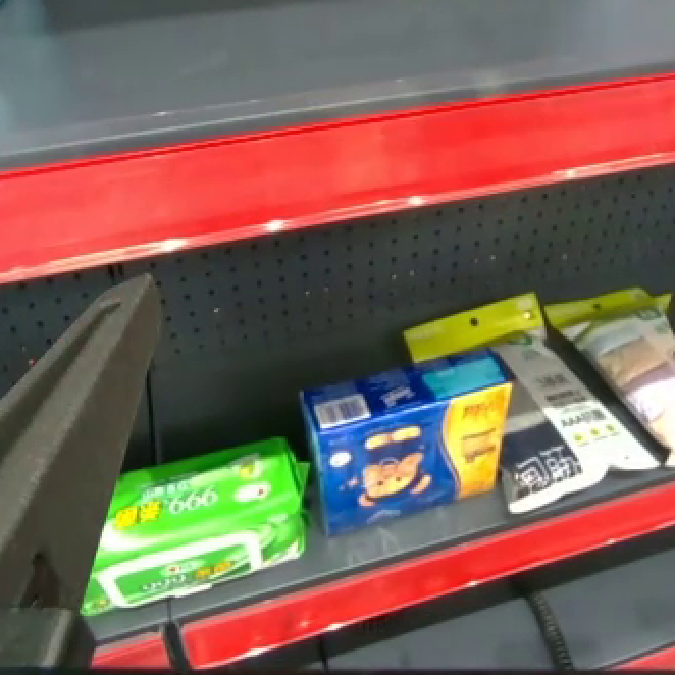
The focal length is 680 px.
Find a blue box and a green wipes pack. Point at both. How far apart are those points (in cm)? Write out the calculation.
Blue box: pixel (402, 425), depth ≈ 50.7 cm
Green wipes pack: pixel (202, 518), depth ≈ 48.8 cm
Difference across the image ≈ 16.0 cm
Depth difference = 50.7 - 48.8 = 1.9 cm
Distance = √(difference across the image² + depth difference²) = √(16.0² + 1.9²) = 16.1 cm
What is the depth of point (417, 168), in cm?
27.7
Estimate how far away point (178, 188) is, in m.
0.255
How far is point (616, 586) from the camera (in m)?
0.945
